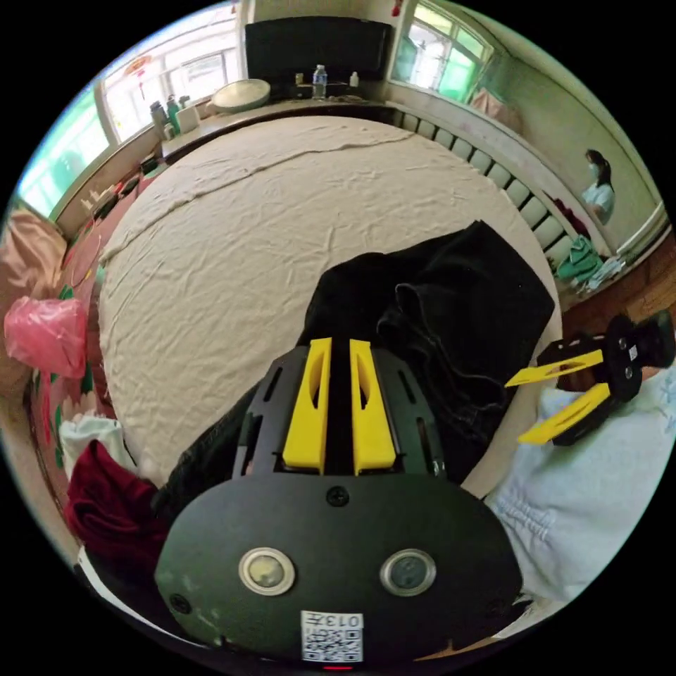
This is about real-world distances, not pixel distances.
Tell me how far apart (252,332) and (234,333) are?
3.0 centimetres

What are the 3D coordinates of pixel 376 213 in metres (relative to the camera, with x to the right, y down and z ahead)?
(0.079, -0.282, 0.371)

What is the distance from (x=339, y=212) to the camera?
36.1 centimetres

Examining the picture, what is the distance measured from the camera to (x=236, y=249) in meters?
0.313

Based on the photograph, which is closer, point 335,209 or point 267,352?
point 267,352

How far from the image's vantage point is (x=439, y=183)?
0.458 meters

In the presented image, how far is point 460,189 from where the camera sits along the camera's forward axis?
47.0 cm

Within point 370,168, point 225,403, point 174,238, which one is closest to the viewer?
point 225,403

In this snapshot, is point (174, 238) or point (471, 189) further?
point (471, 189)

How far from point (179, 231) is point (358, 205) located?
412mm

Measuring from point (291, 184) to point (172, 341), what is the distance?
433 millimetres

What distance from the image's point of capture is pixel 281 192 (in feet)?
1.206

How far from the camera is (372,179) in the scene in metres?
0.413

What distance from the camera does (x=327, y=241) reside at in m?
0.335

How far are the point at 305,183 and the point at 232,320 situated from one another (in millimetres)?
378

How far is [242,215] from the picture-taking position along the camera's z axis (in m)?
0.339

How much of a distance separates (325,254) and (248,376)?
23.6 cm

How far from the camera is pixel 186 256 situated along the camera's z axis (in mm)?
301

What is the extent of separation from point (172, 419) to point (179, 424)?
0.016 metres

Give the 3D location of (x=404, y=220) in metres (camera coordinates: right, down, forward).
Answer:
(0.142, -0.272, 0.375)

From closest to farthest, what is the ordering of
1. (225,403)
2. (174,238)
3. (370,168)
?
(225,403)
(174,238)
(370,168)

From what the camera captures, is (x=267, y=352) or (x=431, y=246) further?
(x=431, y=246)

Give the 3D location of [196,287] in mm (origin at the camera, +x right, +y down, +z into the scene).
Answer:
(-253, -99, 286)
